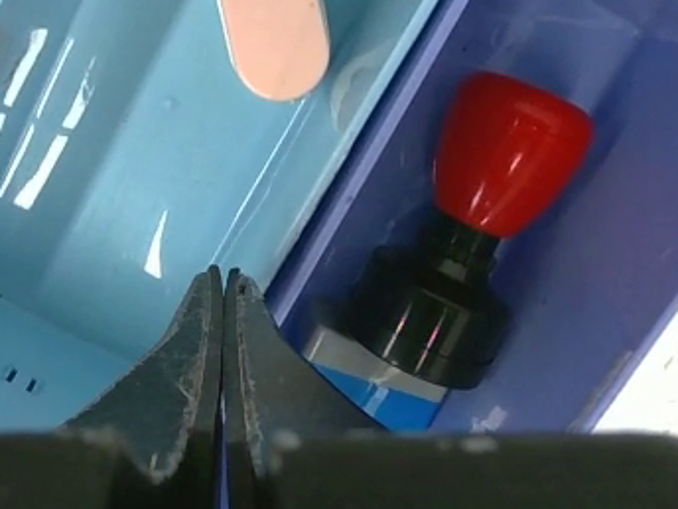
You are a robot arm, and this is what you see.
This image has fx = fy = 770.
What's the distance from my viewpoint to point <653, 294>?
The camera is 171 millimeters from point <653, 294>.
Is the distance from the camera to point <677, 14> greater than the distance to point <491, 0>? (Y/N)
N.
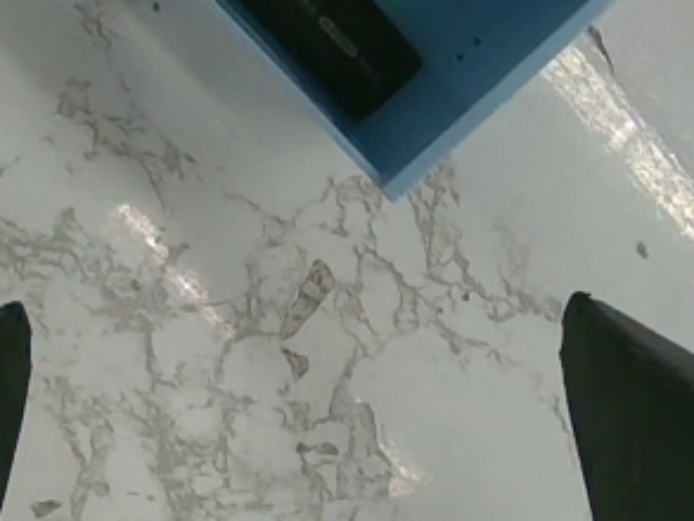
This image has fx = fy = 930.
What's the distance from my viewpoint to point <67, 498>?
The camera is 293 millimeters from point <67, 498>.
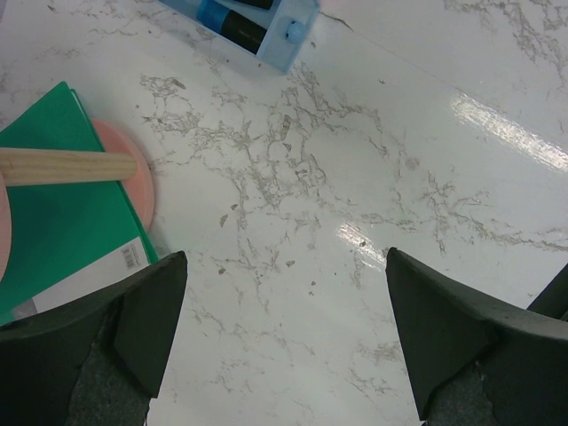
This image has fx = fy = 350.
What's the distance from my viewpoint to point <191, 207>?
The camera is 413 millimeters from point <191, 207>.
